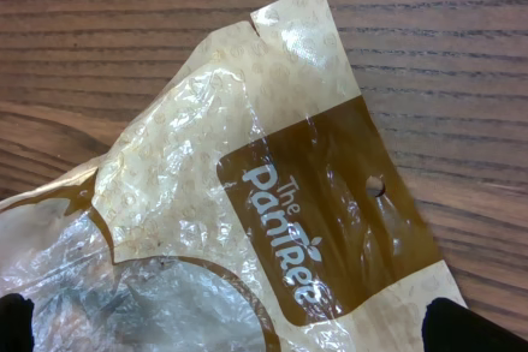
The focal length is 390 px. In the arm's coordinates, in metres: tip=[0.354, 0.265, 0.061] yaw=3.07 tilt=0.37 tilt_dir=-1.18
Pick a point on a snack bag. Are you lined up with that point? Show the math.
Snack bag: at (223, 261)
Going straight down, the gripper lands at: (263, 248)
Offset right in the image: about -0.016 m
Offset up in the image: about -0.005 m
Image right, in the arm's axes = (cos(yaw), sin(yaw)) = (cos(3.07), sin(3.07)) = (-0.997, 0.072)
Image up, in the arm's axes = (-sin(yaw), cos(yaw)) = (-0.072, -0.997)
Move = offset right * image right + offset up * image up = -0.016 * (-0.997, 0.072) + (-0.005) * (-0.072, -0.997) = (0.016, 0.004) m
Target = tip + move = (0.354, 0.265) + (0.016, 0.004) = (0.370, 0.269) m
Distance to move = sqrt(0.016^2 + 0.004^2) = 0.016 m
Lined up (within 0.02 m)? 0.016 < 0.02, so yes
